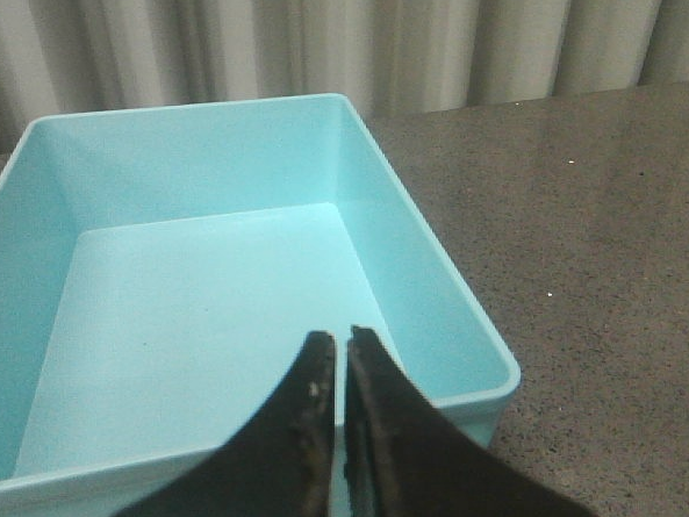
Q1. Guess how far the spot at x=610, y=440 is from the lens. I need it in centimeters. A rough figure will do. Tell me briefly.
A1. Estimated at 32 cm.

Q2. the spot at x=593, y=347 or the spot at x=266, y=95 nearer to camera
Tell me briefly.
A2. Closer: the spot at x=593, y=347

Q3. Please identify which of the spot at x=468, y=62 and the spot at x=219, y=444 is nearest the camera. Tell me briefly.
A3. The spot at x=219, y=444, it seems.

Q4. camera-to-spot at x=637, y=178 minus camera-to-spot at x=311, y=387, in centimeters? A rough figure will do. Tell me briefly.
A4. The spot at x=637, y=178 is farther by 48 cm.

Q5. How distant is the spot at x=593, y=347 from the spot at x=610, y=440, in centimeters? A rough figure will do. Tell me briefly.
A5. 7 cm or so.

